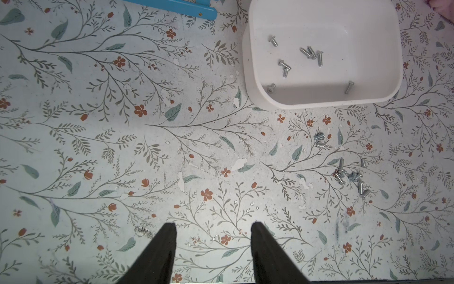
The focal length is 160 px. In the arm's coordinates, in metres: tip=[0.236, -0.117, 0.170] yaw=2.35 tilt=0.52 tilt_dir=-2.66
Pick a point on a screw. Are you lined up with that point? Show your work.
Screw: at (350, 82)
Where the gripper would land: (200, 177)
Gap right in the picture: about 0.283 m
Gap up in the picture: about 0.159 m
Picture right, in the arm's axes = (cos(yaw), sin(yaw)) = (cos(2.35), sin(2.35)) = (-0.703, 0.711)
Picture up, in the arm's axes = (-sin(yaw), cos(yaw)) = (-0.711, -0.703)
Move = gap right * picture right + gap up * picture up = 0.283 * (-0.703, 0.711) + 0.159 * (-0.711, -0.703) = (-0.312, 0.089) m
Target = tip + move = (0.236, -0.117) + (-0.312, 0.089) = (-0.076, -0.028) m
Length of the move = sqrt((-0.312)^2 + 0.089^2) = 0.324 m
Lined up (within 0.02 m)? 0.324 >= 0.02, so no
